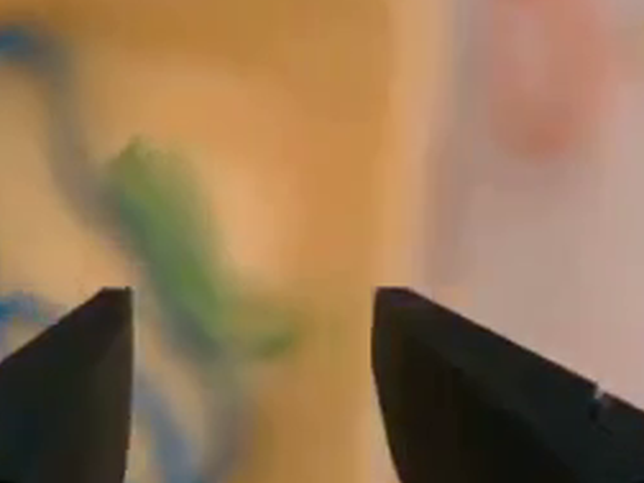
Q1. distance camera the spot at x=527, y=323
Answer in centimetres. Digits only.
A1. 26.9

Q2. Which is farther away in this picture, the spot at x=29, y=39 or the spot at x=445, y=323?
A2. spot at x=29, y=39

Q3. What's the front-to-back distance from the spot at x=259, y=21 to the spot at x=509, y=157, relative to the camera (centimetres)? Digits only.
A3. 4.7

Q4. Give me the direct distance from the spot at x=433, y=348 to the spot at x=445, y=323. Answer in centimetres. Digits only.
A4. 0.7

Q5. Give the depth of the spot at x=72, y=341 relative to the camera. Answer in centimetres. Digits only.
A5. 8.5

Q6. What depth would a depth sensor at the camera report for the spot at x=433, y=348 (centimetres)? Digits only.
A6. 9.1

